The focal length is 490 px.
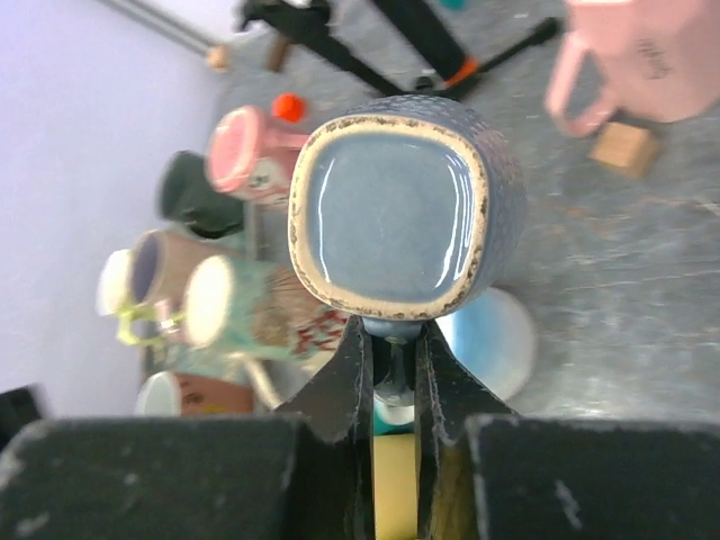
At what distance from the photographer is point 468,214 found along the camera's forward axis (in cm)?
9.5

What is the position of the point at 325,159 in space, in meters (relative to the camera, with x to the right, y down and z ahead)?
(-0.007, -0.023, 0.101)

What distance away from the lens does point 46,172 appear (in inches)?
28.76

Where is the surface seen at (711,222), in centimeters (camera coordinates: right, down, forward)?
(20.3, -2.8, 26.2)

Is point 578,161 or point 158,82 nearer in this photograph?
point 578,161

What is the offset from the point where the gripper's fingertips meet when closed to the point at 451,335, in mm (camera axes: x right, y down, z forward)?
(41, 20, 126)

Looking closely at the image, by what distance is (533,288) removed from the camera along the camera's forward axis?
337mm

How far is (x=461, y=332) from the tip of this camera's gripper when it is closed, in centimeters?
13.6

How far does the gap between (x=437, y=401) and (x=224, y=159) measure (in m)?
0.433

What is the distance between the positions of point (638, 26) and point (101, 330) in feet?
2.649

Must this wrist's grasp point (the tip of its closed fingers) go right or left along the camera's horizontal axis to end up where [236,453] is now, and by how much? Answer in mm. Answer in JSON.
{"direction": "left", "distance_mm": 20}

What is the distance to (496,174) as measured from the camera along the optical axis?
0.321 ft

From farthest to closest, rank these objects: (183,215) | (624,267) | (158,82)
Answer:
(158,82) → (183,215) → (624,267)

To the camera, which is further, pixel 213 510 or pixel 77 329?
pixel 77 329

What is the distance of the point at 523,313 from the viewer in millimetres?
332

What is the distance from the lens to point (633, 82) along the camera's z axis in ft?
0.856

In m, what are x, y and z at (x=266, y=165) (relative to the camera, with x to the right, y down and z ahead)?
(-0.084, -0.094, 0.449)

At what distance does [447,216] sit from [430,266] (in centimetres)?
1.1

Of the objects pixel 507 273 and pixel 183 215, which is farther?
pixel 183 215

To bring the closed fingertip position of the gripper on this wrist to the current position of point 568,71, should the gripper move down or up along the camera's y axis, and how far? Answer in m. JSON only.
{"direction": "up", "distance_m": 0.132}

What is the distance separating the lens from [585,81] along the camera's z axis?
1.106 feet

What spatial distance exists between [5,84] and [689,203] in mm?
819

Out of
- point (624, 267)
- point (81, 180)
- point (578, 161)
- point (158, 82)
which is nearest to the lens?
point (624, 267)

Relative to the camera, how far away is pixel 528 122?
0.367m

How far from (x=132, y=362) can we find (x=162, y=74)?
1.553 ft

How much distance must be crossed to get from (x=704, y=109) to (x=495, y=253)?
26.4cm

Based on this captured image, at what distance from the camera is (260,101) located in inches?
27.44
